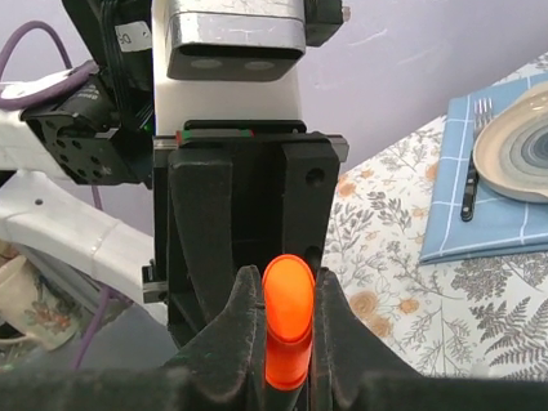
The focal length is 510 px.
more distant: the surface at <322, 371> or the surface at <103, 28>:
surface at <103, 28>
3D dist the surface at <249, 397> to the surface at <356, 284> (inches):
20.2
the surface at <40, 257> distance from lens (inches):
29.6
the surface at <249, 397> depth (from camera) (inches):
2.8
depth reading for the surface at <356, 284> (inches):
22.5
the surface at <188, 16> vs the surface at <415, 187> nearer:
surface at <188, 16>
